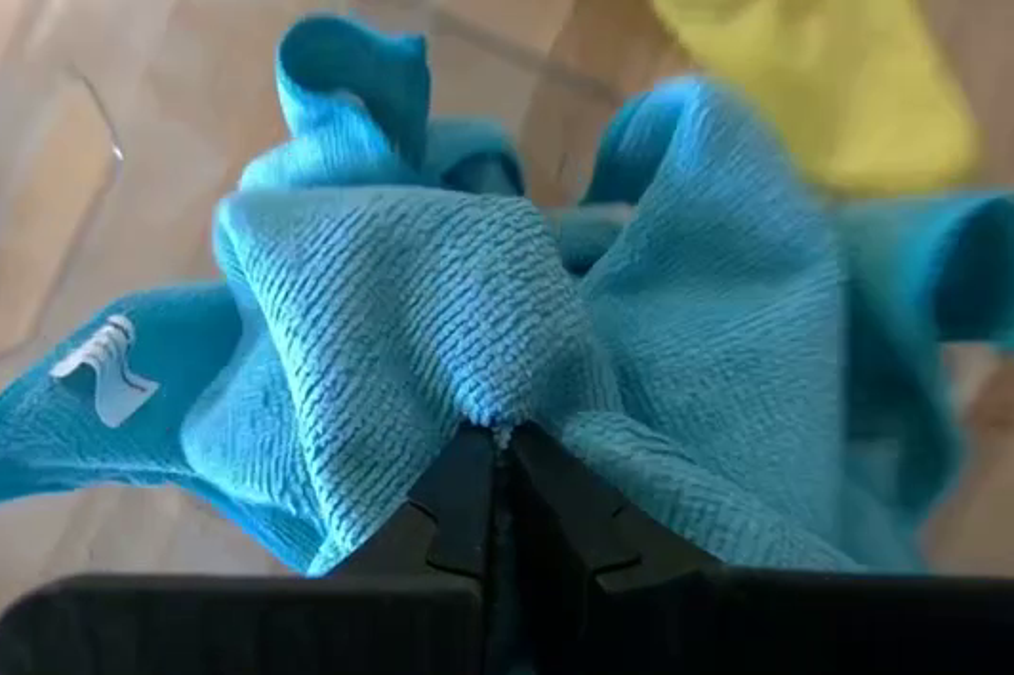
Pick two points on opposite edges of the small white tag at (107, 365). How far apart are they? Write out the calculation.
Physical size ≈ 2.0 cm
Edge pixels: (84, 342), (143, 401)
Size in the image = √((143 − 84)² + (401 − 342)²) = 83 px
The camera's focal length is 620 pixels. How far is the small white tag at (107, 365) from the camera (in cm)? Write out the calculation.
Distance from the camera = focal length × physical size ÷ size in the image = 620 × 2.0 ÷ 83 = 14.9 cm
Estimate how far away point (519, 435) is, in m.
0.10
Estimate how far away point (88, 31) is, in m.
0.23
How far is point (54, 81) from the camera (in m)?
0.23
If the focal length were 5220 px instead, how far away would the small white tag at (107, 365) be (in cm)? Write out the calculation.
Distance from the camera = focal length × physical size ÷ size in the image = 5220 × 2.0 ÷ 83 = 125.8 cm
